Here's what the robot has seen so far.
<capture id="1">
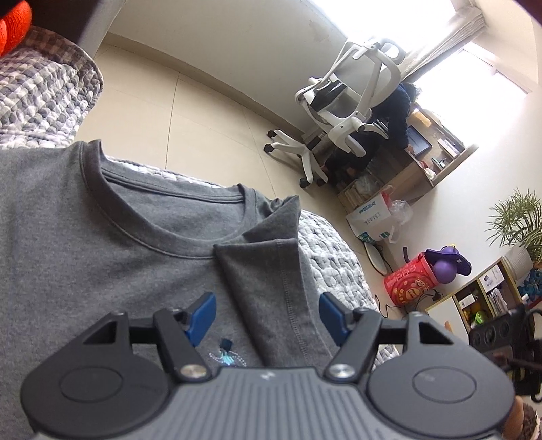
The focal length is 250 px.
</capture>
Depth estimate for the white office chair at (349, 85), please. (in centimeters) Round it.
130cm
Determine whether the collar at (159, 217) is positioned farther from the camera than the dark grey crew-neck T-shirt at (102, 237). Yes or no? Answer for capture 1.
yes
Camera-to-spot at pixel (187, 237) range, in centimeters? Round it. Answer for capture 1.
20cm
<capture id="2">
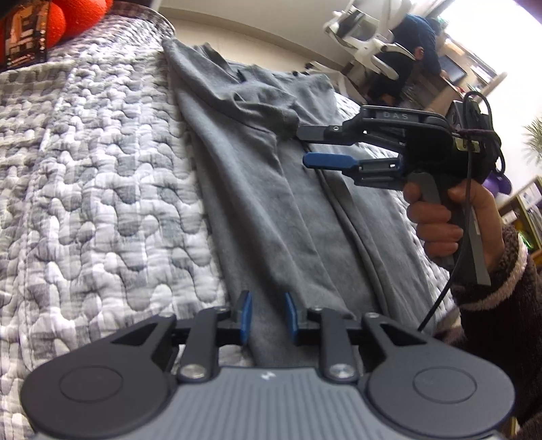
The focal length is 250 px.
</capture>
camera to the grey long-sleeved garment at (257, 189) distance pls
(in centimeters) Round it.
21cm
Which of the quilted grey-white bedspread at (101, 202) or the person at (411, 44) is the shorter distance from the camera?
the quilted grey-white bedspread
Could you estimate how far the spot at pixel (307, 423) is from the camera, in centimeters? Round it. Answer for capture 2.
4cm
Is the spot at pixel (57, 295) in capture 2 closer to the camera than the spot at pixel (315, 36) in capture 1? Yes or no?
yes
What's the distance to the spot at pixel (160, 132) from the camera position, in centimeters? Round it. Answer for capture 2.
20cm
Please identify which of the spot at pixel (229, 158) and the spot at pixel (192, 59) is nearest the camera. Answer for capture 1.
the spot at pixel (229, 158)
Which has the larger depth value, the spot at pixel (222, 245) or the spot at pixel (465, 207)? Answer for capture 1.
the spot at pixel (465, 207)
